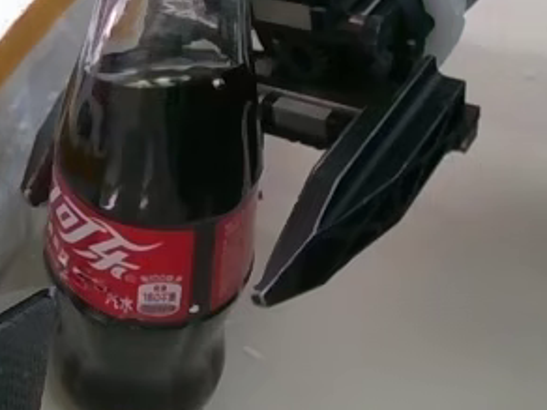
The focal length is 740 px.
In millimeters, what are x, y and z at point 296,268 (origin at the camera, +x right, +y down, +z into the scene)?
(5, 14, 160)

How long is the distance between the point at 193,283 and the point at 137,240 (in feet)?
0.066

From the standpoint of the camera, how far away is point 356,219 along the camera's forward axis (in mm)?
166

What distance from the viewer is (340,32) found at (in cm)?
19.5

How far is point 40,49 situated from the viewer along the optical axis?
233mm

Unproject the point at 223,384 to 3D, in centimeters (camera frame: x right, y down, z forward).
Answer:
(-1.7, 6.2, 25.2)

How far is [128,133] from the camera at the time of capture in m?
0.157

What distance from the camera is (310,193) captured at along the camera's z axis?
16.6cm

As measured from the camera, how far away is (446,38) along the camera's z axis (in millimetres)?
213

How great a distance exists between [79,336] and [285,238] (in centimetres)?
7.3

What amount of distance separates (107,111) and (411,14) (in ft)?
0.288

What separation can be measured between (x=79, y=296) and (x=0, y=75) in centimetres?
7.2

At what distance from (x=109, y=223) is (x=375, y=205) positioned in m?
0.060

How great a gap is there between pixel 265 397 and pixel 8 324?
0.179 m

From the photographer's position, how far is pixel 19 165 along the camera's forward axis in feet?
0.803

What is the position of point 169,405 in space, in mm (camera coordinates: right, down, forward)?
(-32, 62, 224)

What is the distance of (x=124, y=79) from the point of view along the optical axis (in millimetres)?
154

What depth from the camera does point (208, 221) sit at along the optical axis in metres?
0.171
